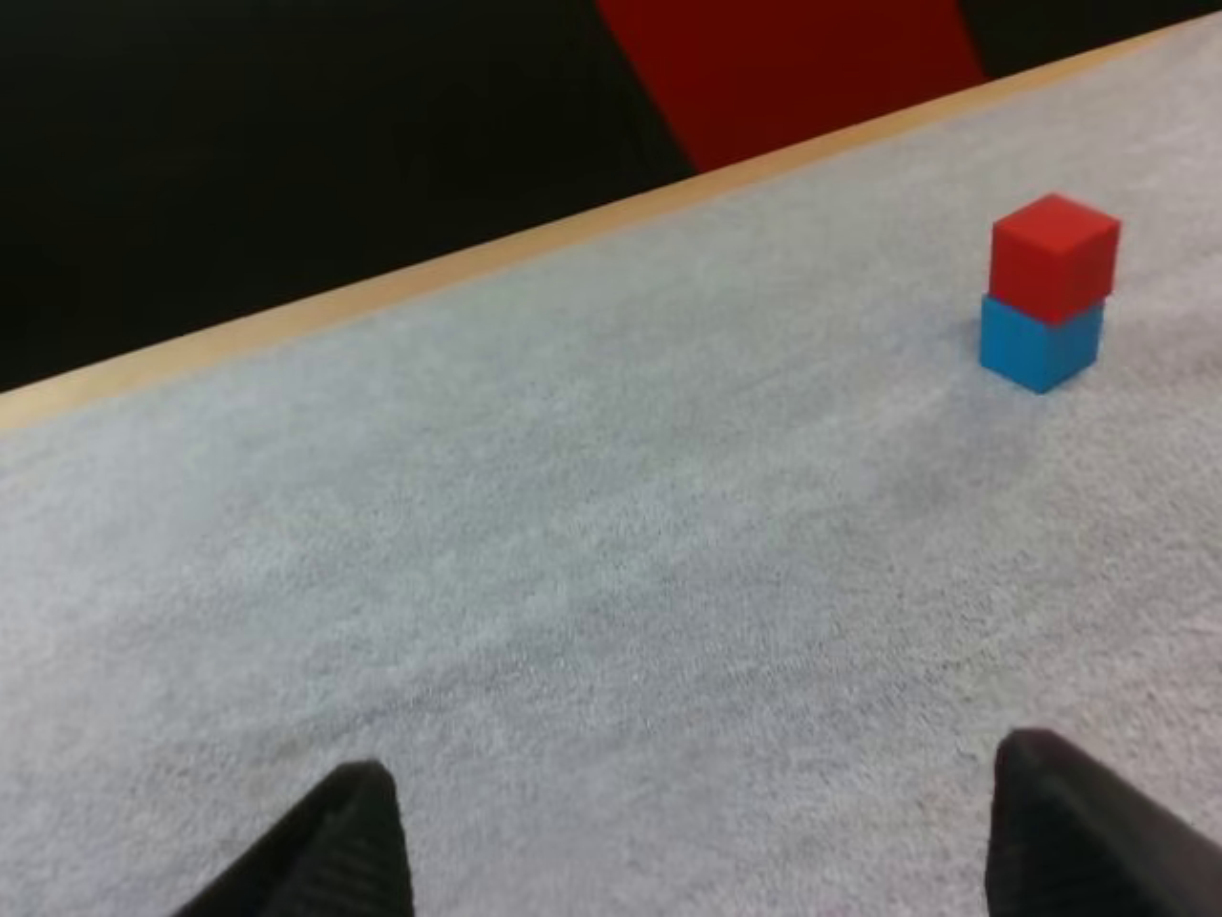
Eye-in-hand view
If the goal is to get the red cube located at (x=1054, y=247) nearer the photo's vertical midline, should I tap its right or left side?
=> right
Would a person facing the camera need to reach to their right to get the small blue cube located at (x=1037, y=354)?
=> no
